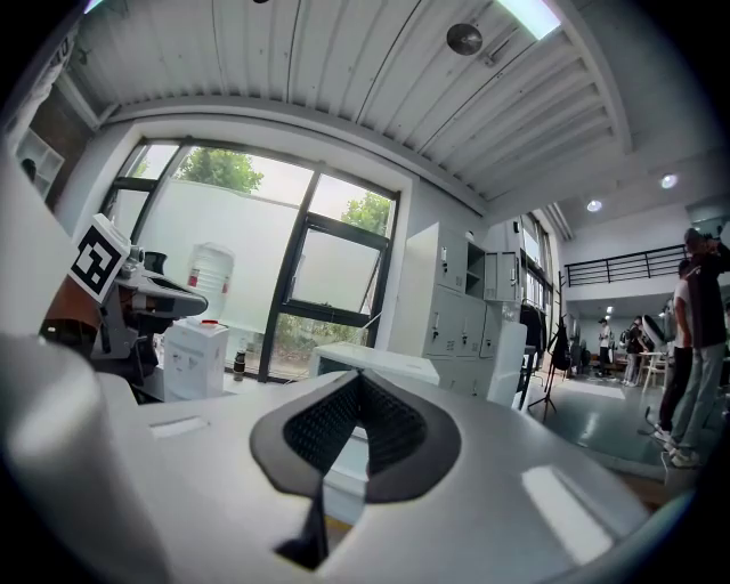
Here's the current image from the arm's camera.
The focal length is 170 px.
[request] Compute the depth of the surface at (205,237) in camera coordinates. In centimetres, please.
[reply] 121.0
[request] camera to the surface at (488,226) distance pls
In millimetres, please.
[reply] 1906
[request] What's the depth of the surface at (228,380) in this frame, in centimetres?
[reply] 103.8
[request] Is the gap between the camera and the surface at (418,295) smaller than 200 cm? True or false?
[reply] True.
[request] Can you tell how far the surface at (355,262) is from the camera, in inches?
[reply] 67.5
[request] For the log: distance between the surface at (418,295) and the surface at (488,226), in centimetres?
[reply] 173.4
